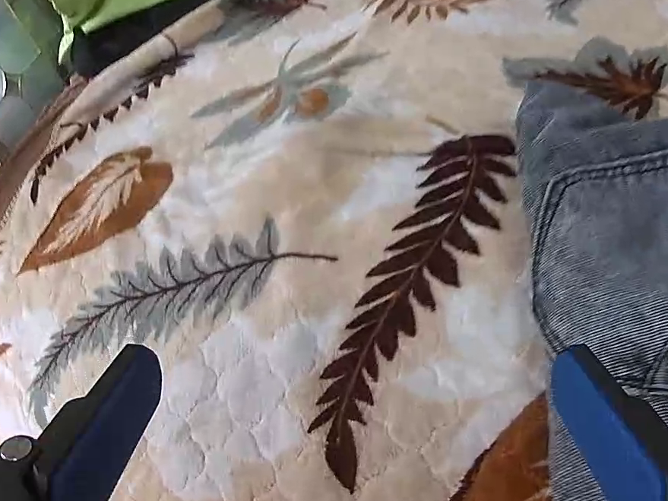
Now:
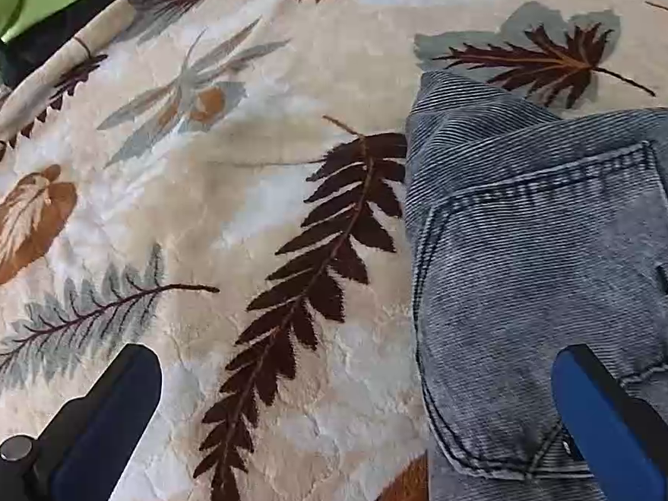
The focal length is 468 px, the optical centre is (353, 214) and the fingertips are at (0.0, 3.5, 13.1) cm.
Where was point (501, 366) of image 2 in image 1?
[615, 302]
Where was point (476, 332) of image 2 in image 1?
[593, 276]
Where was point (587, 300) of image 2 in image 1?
out of view
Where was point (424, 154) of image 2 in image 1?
[540, 141]
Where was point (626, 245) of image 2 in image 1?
out of view
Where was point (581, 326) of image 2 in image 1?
out of view
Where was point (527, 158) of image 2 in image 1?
[621, 147]
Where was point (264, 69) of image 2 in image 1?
[365, 76]
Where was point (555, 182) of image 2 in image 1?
[643, 167]
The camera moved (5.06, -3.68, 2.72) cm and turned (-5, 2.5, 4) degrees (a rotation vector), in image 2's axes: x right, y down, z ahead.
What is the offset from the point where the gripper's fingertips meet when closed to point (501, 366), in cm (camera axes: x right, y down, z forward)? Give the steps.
Same point in image 1: (615, 302)
Lens distortion: significant, but it mostly cancels in the depth
Corrected for the turn = (615, 302) rotated by (5, -2.5, -4) degrees = (590, 242)
Disparity in y = 242 - 366 = -124 px
Pixels from centre = 242 - 214 = 28 px
Depth = (focal length · move down - pixels from centre · move ahead) / disparity = (468 · (-3.68) - 28 · 2.72) / (-124) = (-1722.24 - 76.16) / (-124) = -1798.4 / (-124) = 14.5 cm
Right of the camera ≈ 5.0 cm
Down from the camera ≈ 5.1 cm
Offset = (right, down, depth) - fingertips = (5.0, 5.1, 14.5) - (0.0, 3.5, 13.1) = (5.0, 1.6, 1.4) cm
Between the fingers? no
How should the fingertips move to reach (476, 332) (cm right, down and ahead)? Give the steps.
Same point in image 1: (593, 276)
Lens distortion: significant, but it mostly cancels in the depth
Corrected for the turn = (593, 276) rotated by (5, -2.5, -4) degrees = (569, 218)
Disparity in y = 218 - 332 = -114 px
Pixels from centre = 218 - 214 = 4 px
Depth = (focal length · move down - pixels from centre · move ahead) / disparity = (468 · (-3.68) - 4 · 2.72) / (-114) = (-1722.24 - 10.88) / (-114) = -1733.12 / (-114) = 15.2 cm
Right of the camera ≈ 4.2 cm
Down from the camera ≈ 4.0 cm
Offset = (right, down, depth) - fingertips = (4.2, 4.0, 15.2) - (0.0, 3.5, 13.1) = (4.2, 0.5, 2.1) cm
Between the fingers? no
